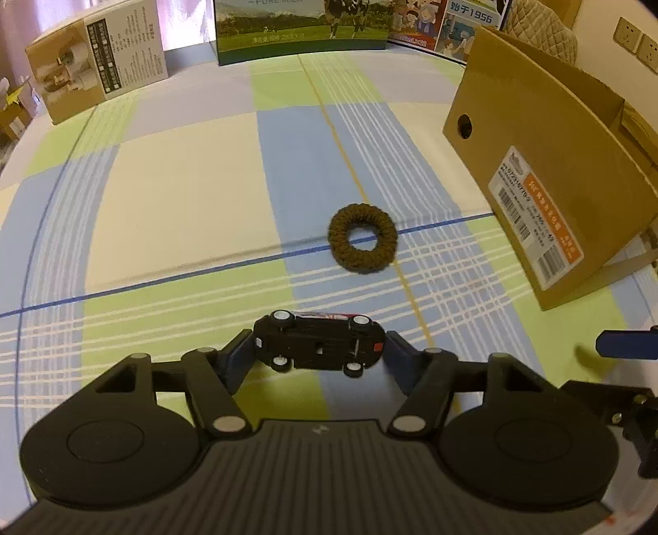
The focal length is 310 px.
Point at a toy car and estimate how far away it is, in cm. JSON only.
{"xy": [311, 340], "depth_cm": 14.0}
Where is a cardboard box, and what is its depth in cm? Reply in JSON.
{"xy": [560, 157], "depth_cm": 14.8}
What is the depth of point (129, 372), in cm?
7.9
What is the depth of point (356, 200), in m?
0.225
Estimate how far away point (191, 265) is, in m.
0.185
